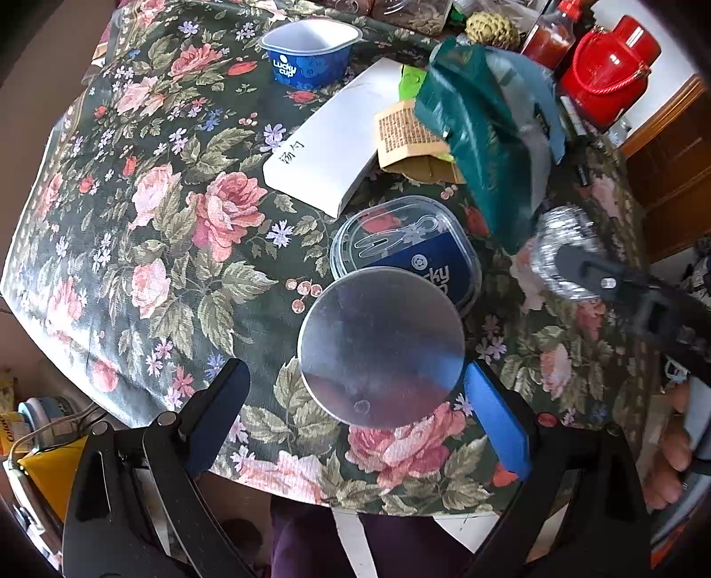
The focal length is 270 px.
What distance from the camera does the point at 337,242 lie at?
14.2cm

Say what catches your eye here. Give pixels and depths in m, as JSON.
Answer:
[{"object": "round metal lid", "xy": [382, 347], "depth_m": 0.101}]

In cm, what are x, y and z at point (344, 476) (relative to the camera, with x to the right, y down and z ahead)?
(-0.6, 9.8, 11.6)

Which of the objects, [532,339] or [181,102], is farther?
[181,102]

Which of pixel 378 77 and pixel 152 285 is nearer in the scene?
pixel 152 285

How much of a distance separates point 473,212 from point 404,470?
15.6cm

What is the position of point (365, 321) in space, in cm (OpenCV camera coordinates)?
(0.3, 1.3, 10.1)

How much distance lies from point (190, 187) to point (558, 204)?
0.273 metres

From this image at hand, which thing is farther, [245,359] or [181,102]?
[181,102]

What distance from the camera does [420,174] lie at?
5.72 inches

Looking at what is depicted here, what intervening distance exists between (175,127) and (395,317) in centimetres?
21.9

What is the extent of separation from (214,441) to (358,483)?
3.21 inches

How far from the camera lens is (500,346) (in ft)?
0.455

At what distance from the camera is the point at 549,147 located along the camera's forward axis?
0.114 m

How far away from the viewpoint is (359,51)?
193 millimetres

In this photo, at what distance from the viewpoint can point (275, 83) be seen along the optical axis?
173 millimetres

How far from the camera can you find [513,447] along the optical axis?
0.065m

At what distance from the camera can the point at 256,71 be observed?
0.177 meters
